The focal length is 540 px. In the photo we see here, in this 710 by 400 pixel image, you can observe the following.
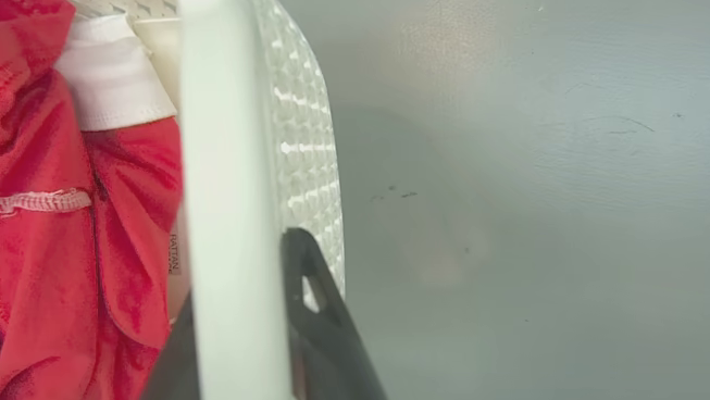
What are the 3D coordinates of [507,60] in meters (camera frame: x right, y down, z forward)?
(0.108, -0.101, 0.397)

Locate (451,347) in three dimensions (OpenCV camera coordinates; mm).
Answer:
(74, 116, 435)

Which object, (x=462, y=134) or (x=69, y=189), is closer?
(x=69, y=189)

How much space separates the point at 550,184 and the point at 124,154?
311 mm

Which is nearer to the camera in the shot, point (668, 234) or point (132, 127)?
point (132, 127)

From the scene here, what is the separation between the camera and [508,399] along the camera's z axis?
0.43 m

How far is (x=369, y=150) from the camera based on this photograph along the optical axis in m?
0.42

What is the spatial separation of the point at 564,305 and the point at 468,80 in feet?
0.59

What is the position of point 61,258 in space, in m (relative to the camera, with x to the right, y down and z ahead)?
(-0.102, 0.021, 0.175)

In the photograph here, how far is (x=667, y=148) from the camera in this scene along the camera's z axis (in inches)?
15.23

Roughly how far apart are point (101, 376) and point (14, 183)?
0.272ft

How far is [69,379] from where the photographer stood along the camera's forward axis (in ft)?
0.61

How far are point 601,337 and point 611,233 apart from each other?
7.8cm

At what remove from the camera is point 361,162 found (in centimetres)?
42.6

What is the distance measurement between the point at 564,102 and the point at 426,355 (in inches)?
8.57

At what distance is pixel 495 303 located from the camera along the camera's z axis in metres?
0.42

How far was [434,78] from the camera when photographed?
0.41 m

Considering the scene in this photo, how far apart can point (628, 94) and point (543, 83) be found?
0.06 metres

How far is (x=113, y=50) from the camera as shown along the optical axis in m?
0.18

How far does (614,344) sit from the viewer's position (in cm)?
41.3

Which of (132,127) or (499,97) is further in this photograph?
(499,97)
